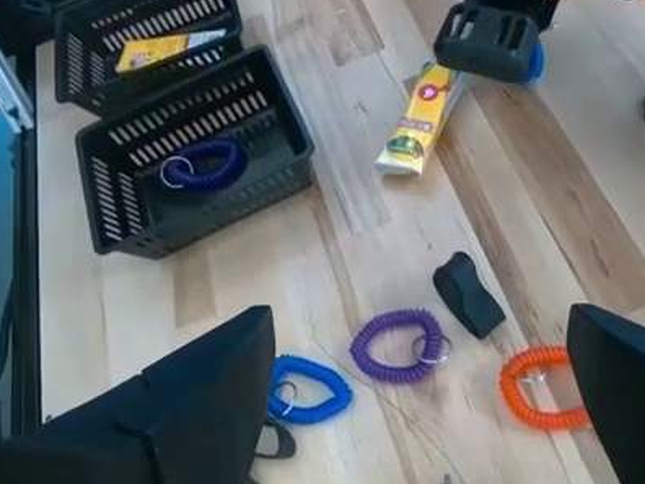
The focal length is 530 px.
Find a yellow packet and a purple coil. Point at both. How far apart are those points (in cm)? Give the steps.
Yellow packet: pixel (401, 158), depth ≈ 36.1 cm
Purple coil: pixel (409, 374), depth ≈ 31.2 cm
Offset in the image plane ≈ 13.4 cm
Depth offset = 36.1 − 31.2 = 4.9 cm
Total distance = √(offset in the image plane² + depth offset²) = √(13.4² + 4.9²) = 14.3 cm
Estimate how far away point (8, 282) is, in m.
0.420
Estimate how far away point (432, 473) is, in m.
0.294
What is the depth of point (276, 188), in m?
0.368
